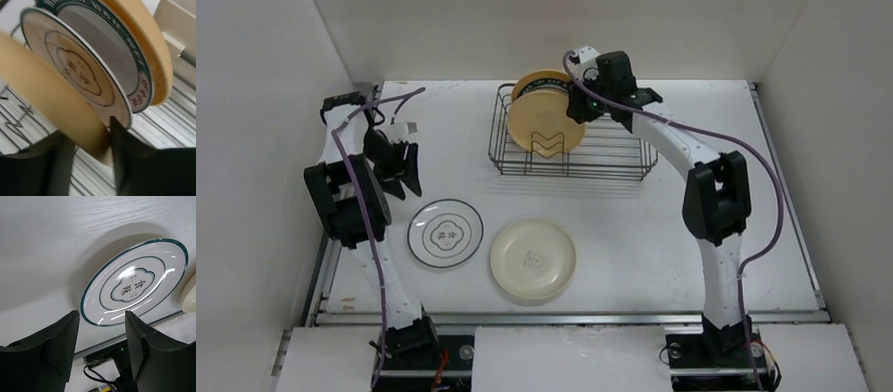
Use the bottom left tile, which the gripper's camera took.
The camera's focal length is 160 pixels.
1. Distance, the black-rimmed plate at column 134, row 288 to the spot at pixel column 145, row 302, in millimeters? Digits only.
52
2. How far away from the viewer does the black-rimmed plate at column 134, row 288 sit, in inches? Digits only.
10.2
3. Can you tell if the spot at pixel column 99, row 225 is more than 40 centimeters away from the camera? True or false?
False.
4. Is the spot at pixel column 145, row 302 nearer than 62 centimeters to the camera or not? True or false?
True.
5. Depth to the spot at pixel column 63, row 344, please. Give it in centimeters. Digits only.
10.1
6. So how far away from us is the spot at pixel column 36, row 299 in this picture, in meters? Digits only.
0.209
